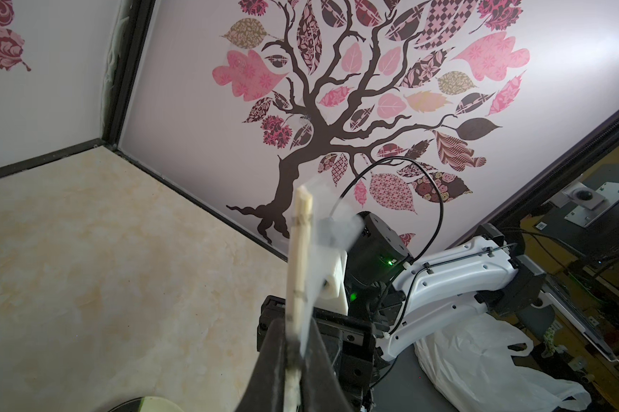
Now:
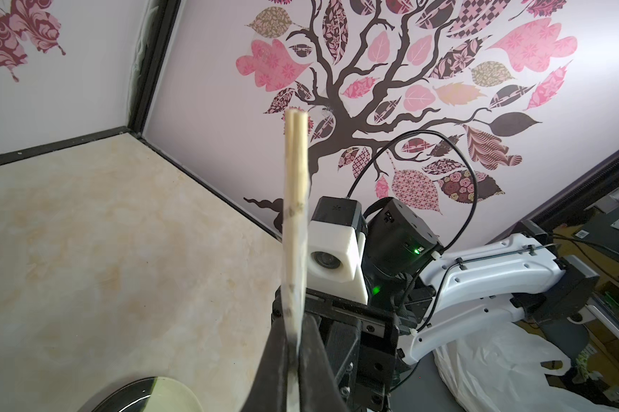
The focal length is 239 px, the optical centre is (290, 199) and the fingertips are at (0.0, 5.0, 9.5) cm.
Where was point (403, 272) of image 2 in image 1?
[377, 281]
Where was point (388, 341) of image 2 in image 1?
[366, 349]
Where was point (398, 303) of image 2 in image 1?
[373, 309]
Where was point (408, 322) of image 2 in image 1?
[382, 326]
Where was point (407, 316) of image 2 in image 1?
[380, 321]
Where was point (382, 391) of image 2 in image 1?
[361, 394]
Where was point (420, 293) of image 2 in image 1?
[392, 298]
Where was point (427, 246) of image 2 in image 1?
[399, 258]
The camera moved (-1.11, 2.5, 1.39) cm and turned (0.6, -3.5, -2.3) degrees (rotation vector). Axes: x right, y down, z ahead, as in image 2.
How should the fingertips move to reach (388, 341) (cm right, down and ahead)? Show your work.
Match in image 1: (366, 349)
Lens distortion: small, but non-square pixels can throw off triangulation
Estimated depth ≈ 18.6 cm
Right of the camera ≈ 7.7 cm
Down from the camera ≈ 10.4 cm
From the fingertips = (right, down, depth) - fingertips = (7.7, 10.4, 18.6) - (0.0, 5.0, 9.5) = (7.7, 5.4, 9.1) cm
Between the fingers? no
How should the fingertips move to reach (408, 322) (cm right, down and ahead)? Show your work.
Match in image 1: (382, 326)
Lens distortion: small
With the camera's turn undone = (382, 326) rotated by (-0.6, 3.5, 2.3) degrees = (394, 337)
Shift in y = 337 - 322 = 15 px
Pixels from centre = 337 - 199 = 138 px
Depth = (focal length * move down - pixels from centre * move ahead) / shift = (239 * 2.5 - 138 * 1.39) / 15 = (597.5 - 191.82) / 15 = 405.68 / 15 = 27.0 cm
Right of the camera ≈ 13.4 cm
Down from the camera ≈ 13.2 cm
From the fingertips = (right, down, depth) - fingertips = (13.4, 13.2, 27.0) - (0.0, 5.0, 9.5) = (13.4, 8.2, 17.5) cm
Between the fingers? no
